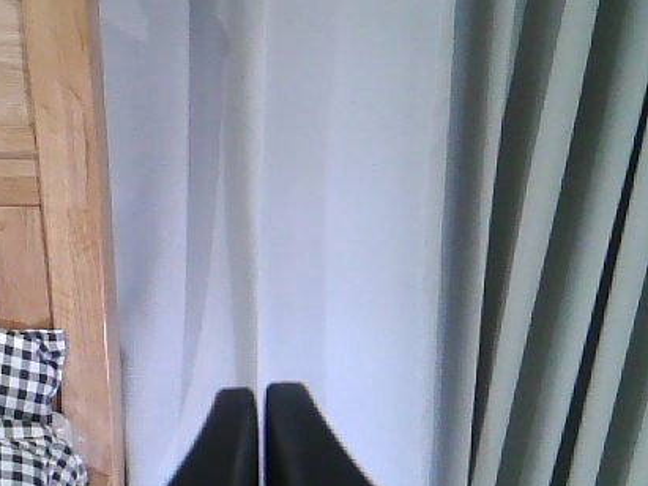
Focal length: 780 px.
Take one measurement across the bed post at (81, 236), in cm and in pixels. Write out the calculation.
True span ≈ 6.8 cm
Endpoints: (46, 239), (110, 234)
Apparent span = √((110 - 46)² + (239 - 234)²) = 64 px
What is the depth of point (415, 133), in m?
0.903
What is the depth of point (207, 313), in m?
0.982
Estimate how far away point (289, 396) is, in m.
0.117
